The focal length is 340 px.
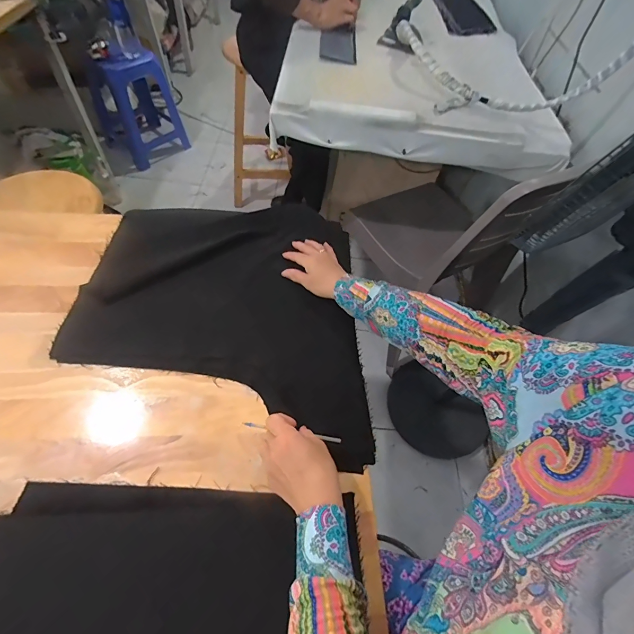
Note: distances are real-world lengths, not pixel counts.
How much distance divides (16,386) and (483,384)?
23.35 inches

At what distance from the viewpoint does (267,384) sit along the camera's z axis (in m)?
0.50

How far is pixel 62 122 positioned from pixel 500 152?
7.684 feet

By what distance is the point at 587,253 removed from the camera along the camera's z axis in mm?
850

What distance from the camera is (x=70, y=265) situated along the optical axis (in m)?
0.58

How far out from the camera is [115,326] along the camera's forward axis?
522mm

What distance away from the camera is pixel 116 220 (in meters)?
0.64

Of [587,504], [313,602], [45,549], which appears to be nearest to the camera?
[587,504]

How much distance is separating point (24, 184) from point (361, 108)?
2.827ft

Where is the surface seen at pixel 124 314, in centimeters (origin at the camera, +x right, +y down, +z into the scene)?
(-29.8, -0.5, 52.9)

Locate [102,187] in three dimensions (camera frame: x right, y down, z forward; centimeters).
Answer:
(-100.1, -60.3, 159.1)

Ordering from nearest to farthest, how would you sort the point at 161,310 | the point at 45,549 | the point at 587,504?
the point at 587,504 → the point at 45,549 → the point at 161,310

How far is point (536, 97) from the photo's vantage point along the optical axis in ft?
3.18

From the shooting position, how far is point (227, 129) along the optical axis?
2.04 meters

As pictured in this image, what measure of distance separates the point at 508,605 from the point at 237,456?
1.059 ft

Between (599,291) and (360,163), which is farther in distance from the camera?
(360,163)

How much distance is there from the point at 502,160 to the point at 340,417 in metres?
0.79

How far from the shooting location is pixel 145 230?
1.995 feet

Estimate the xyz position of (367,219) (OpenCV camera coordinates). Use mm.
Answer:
(163, -318, 1109)

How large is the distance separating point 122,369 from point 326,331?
0.30m

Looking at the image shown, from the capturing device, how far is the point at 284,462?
376 millimetres

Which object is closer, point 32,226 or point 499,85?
point 32,226
